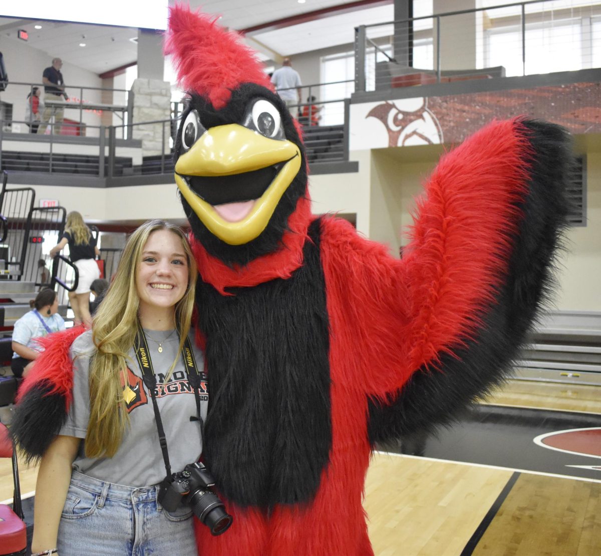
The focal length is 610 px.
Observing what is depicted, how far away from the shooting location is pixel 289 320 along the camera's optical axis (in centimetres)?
146

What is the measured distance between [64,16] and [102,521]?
3.55 meters

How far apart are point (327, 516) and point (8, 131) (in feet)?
43.6

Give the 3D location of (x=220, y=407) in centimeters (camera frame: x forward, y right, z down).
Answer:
(142, -19, 30)

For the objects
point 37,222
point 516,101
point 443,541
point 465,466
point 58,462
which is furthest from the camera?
point 37,222

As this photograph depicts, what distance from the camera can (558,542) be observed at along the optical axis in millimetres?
2936

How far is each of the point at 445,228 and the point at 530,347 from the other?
34 centimetres

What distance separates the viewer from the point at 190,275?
1.48 m

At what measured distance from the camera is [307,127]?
939 cm

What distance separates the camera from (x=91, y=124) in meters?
16.0

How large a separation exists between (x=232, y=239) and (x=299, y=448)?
0.51 meters

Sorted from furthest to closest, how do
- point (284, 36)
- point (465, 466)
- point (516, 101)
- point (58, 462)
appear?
1. point (284, 36)
2. point (516, 101)
3. point (465, 466)
4. point (58, 462)

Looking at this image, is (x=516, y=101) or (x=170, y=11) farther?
(x=516, y=101)

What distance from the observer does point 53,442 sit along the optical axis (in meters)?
1.35

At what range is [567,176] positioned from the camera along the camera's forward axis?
4.44 feet

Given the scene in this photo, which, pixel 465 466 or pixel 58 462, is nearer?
pixel 58 462

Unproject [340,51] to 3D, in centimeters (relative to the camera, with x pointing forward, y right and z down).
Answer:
(1477, 97, -549)

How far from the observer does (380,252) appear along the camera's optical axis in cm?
151

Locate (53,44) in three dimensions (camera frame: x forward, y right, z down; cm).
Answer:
(1535, -622, -587)

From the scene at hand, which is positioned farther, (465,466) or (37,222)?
(37,222)

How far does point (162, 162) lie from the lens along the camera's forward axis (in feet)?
32.7

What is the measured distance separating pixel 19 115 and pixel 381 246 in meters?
15.8

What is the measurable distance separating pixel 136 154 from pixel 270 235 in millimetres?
9965
